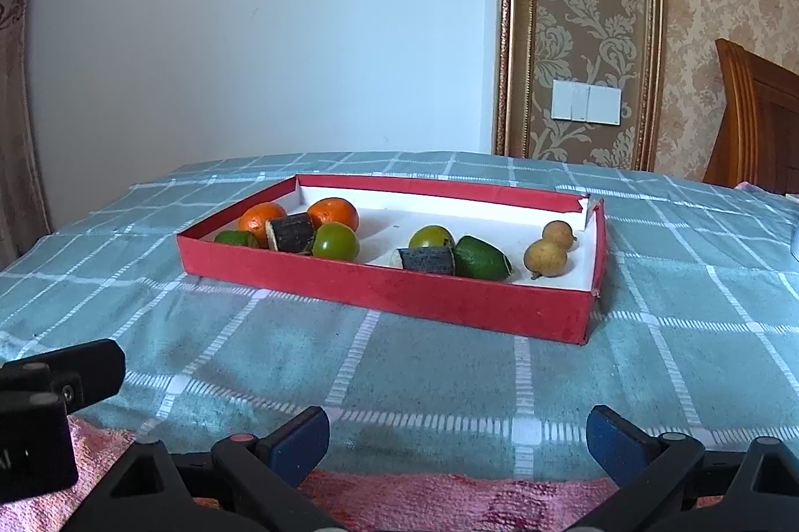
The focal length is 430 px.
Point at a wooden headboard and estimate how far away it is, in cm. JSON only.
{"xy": [773, 128], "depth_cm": 88.0}
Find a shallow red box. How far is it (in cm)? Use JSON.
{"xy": [506, 216], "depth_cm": 39.3}
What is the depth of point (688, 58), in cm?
86.6
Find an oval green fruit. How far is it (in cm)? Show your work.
Pixel: (335, 242)
Edge pixels: (315, 238), (359, 244)
Size in the image = sqrt((359 - 315)^2 + (244 - 238)^2) = 44 px
Actual size ≈ 3.2 cm
Depth = focal length * actual size / size in the image = 430 * 3.2 / 44 = 31.3 cm
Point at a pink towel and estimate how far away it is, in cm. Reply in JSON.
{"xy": [435, 498], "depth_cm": 13.6}
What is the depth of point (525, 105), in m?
0.83
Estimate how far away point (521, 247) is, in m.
0.35
